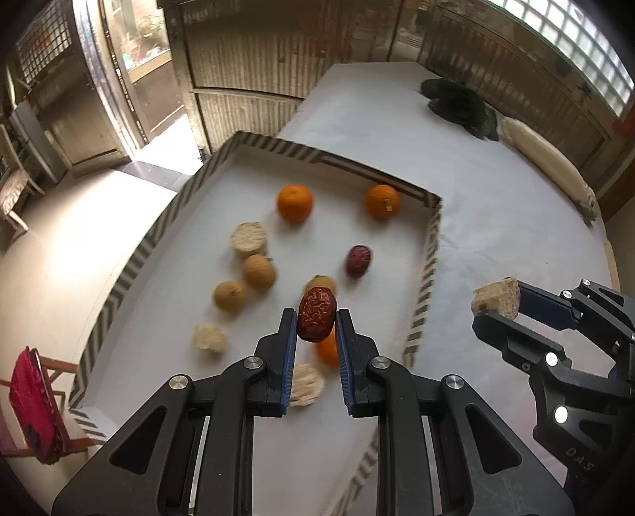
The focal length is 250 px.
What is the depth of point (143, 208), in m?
1.156
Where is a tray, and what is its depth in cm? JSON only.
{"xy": [309, 468], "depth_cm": 13.3}
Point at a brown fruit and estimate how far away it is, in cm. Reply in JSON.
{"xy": [318, 305], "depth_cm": 12.0}
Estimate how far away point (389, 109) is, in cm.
33.7
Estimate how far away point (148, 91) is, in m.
1.125
